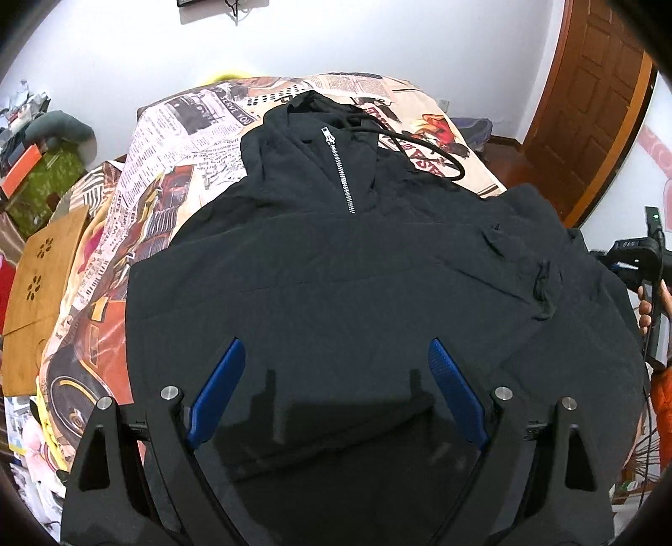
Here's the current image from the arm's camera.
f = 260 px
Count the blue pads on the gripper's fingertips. Two blue pads
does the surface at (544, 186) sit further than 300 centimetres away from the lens No.
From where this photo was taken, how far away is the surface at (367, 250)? 24.5 centimetres.
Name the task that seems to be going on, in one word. Folding
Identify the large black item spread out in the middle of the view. It is a black jacket with a short zip at the neck.
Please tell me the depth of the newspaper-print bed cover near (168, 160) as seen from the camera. 34.5 centimetres.
